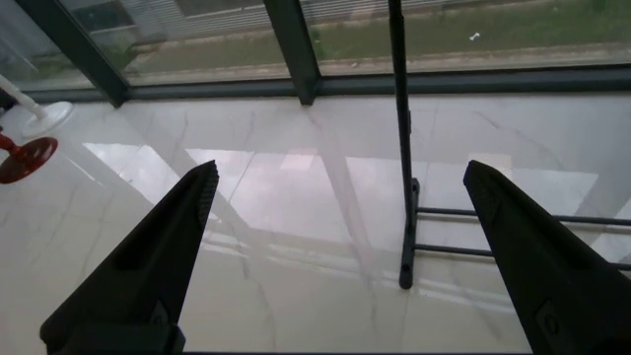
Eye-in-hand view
(1) What's the front-to-back distance from pixel (x=504, y=336) to pixel (x=361, y=163), relative to the camera? A rough figure will do. Spell it out.
Solution: forty-nine centimetres
(2) Is distance camera to pixel (x=586, y=143) smaller than 54 centimetres? True or false?
Solution: false
(3) Where along the depth axis is pixel (x=421, y=193), counting from the camera? A rough figure will do. Spell it out.
Solution: one hundred nineteen centimetres
(4) how far apart pixel (x=586, y=143) and pixel (x=421, y=193)
A rough figure will do. Spell it out.
Solution: fifty-nine centimetres
(5) How far does pixel (x=504, y=336) sit from pixel (x=18, y=319)? A rough figure will do. Spell it out.
Solution: one hundred seventy-five centimetres
(6) Please tell me the depth of pixel (x=18, y=319) as seen from the camera. A rough figure will do. Spell it out.
Solution: one hundred twenty-nine centimetres
